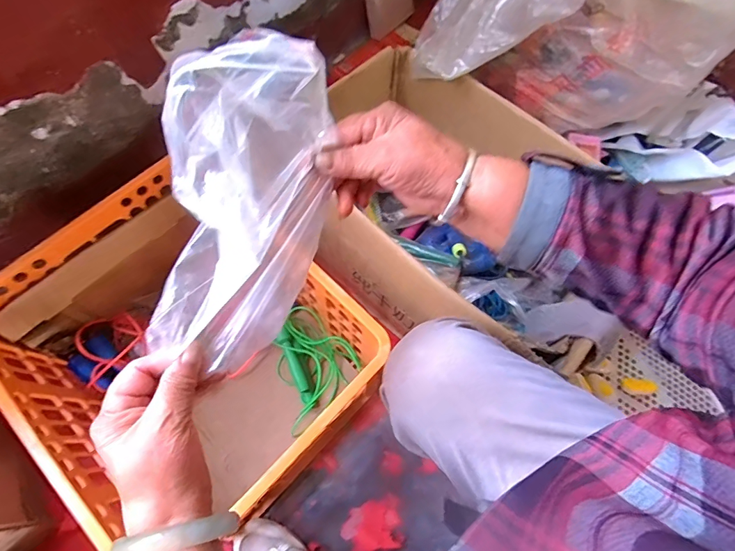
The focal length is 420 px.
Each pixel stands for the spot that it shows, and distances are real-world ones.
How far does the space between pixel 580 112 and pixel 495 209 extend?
670 millimetres

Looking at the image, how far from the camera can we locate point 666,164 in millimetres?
865

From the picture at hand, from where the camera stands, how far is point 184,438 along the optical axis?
266 mm

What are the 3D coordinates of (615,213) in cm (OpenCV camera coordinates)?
(17.4, -4.4, 29.2)

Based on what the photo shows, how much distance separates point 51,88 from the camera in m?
0.657

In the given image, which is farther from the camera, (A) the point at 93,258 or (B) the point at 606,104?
(B) the point at 606,104

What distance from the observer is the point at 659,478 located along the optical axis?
0.773 ft

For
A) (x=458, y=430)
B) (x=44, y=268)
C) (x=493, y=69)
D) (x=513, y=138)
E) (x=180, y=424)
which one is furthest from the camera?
(x=493, y=69)

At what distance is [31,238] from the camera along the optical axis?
779 mm

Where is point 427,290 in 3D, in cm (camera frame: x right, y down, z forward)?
(8.2, 2.1, 57.4)

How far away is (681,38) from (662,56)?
3.6 cm

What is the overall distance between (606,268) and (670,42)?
58.1cm

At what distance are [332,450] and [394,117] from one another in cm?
63.4

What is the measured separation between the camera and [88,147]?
760 mm

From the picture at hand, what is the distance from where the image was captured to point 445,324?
41.6 centimetres

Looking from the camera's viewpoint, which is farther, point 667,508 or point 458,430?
point 458,430

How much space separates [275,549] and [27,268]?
561 mm

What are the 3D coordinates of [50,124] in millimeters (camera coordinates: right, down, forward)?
(-520, -248, 684)

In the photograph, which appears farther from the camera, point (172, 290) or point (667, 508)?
point (172, 290)

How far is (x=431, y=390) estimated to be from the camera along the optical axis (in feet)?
1.193

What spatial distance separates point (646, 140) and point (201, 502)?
102.8 cm

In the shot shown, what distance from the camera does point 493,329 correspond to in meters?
0.526

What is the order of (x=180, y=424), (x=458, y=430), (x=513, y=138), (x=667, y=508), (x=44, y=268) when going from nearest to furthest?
(x=667, y=508) → (x=180, y=424) → (x=458, y=430) → (x=44, y=268) → (x=513, y=138)
